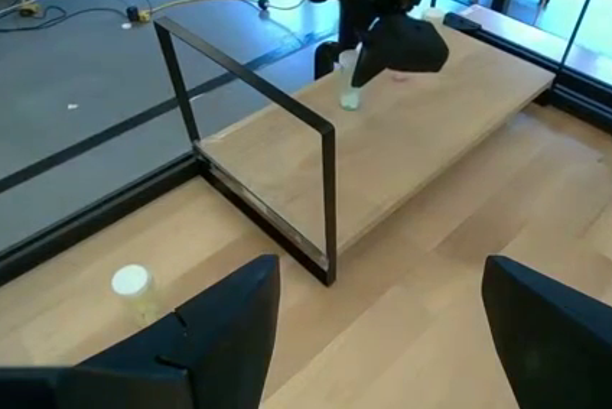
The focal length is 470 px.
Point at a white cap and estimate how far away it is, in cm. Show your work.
Position in the image: (133, 276)
Opposite edges: (111, 280), (150, 280)
Apparent span = 150 - 111 = 39 px
Actual span ≈ 2.9 cm
Distance = focal length · actual span / apparent span = 470 · 2.9 / 39 = 34.9 cm
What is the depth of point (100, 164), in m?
1.732
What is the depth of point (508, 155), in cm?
55.0
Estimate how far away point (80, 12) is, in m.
2.517
